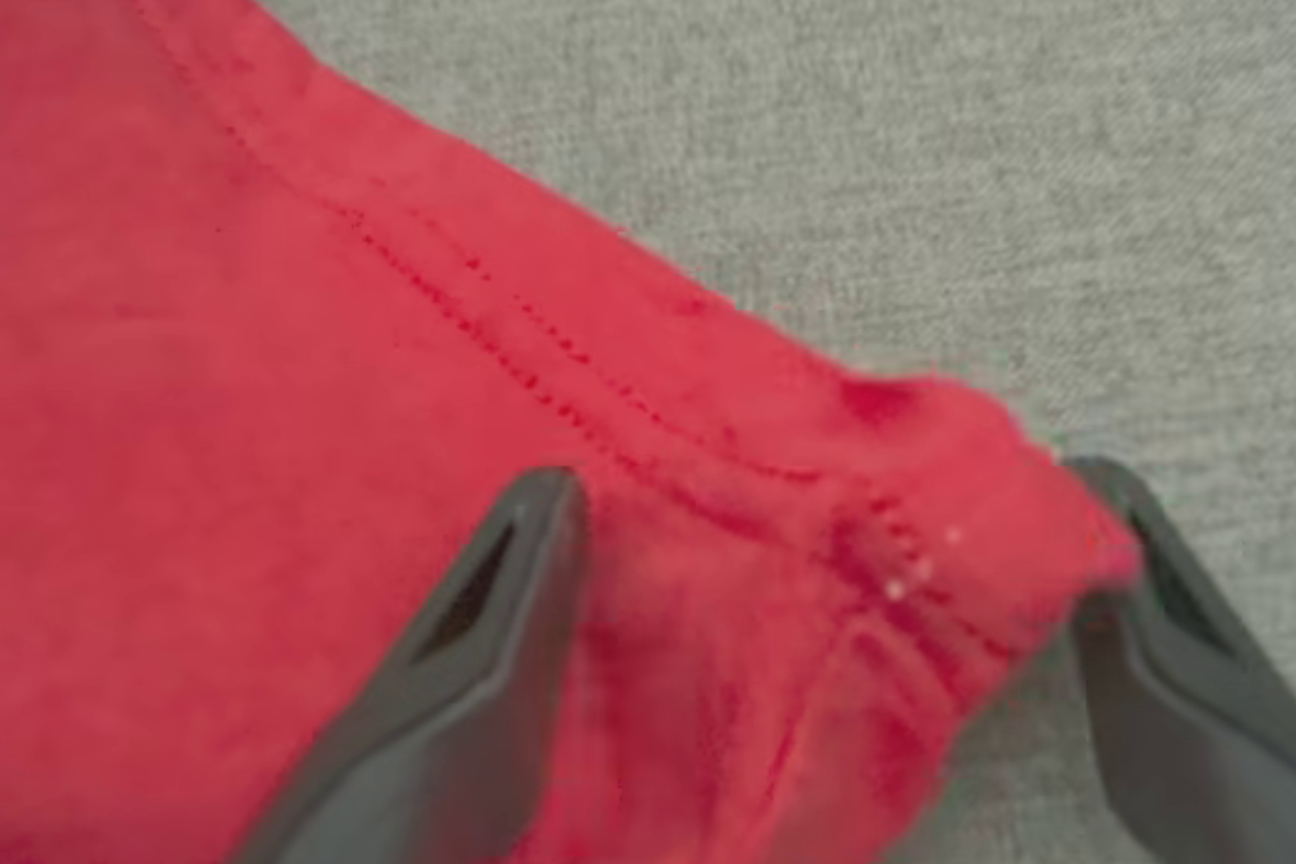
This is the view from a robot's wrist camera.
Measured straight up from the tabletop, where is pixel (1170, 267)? 0.0 in.
